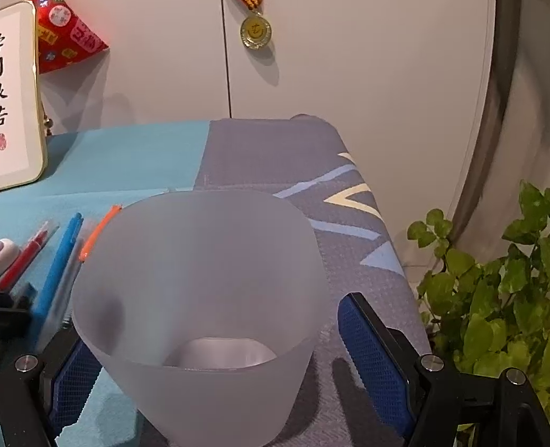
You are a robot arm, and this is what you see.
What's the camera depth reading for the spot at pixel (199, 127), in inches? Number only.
16.0

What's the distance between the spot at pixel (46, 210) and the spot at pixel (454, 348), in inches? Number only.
20.5

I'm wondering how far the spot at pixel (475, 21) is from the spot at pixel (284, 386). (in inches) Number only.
27.0

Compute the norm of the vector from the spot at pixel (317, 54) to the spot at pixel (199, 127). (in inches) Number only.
10.8

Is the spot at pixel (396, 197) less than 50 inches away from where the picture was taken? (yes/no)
Yes.

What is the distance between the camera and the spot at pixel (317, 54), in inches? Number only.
20.5

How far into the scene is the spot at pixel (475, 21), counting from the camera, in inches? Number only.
17.7

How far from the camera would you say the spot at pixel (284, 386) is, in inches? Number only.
3.3

